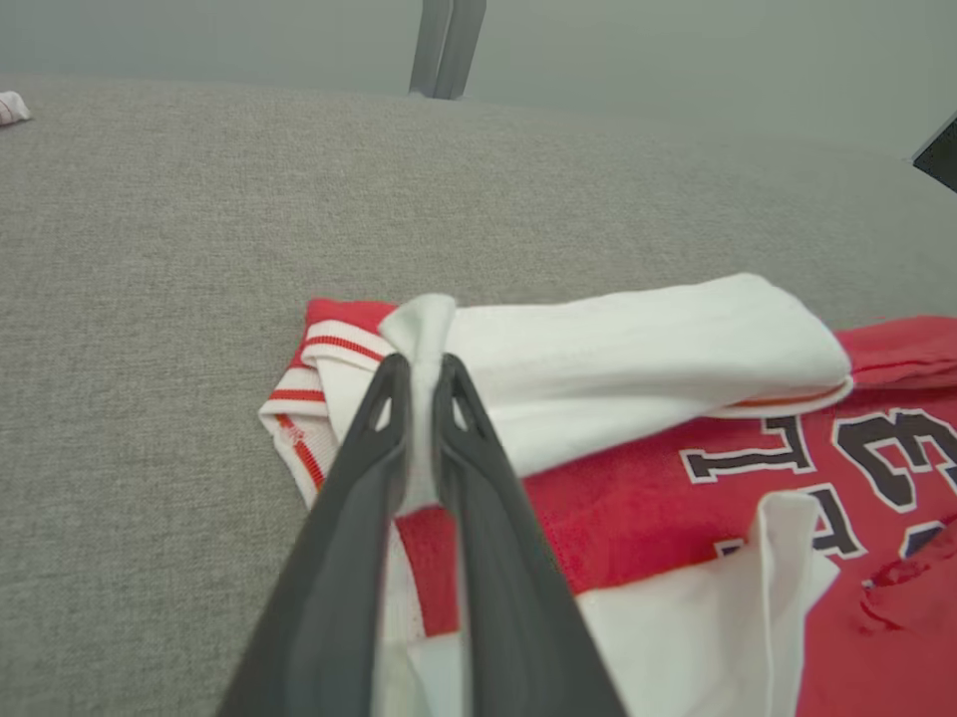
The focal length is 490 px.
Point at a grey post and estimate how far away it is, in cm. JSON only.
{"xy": [446, 44], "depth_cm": 60.4}
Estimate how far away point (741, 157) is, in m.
0.376
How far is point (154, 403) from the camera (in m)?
0.156
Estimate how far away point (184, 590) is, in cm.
12.8
